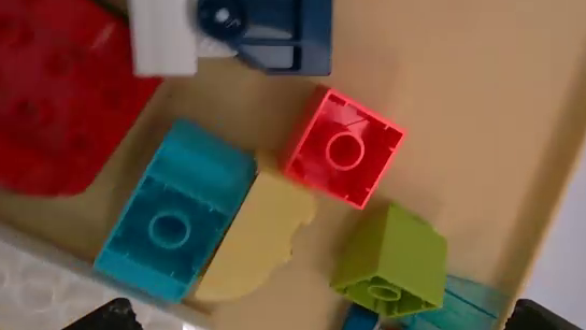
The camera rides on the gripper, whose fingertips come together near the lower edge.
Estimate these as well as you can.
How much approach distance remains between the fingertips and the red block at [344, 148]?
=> 7.0 centimetres
